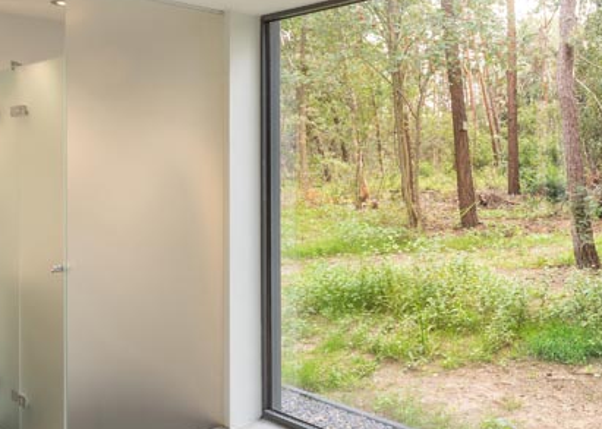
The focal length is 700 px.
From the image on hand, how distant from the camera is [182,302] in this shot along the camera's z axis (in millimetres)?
4031

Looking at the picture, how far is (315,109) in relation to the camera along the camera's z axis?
4.45 meters

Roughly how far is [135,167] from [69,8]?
81cm

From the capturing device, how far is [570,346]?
3.59 m

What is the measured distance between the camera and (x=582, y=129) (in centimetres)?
358

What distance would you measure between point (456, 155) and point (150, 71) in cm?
176

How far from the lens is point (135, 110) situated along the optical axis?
12.6ft

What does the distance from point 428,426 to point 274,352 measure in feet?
3.40

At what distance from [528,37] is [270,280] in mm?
2056

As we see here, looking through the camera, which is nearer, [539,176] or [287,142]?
[539,176]

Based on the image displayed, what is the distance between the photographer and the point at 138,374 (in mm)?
3859

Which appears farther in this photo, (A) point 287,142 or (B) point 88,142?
(A) point 287,142

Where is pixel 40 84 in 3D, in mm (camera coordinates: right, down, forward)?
(-1311, -656, 3860)

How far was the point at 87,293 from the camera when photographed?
368 cm

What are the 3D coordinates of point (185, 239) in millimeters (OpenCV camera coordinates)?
(-634, 147, 4043)

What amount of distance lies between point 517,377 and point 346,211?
1.47 m

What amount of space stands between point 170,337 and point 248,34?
1794 millimetres

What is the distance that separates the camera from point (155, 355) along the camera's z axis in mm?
3926

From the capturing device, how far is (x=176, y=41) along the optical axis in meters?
3.98

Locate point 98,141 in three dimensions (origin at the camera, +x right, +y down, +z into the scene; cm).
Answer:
(-99, -36, 371)

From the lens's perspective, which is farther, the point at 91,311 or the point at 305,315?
the point at 305,315
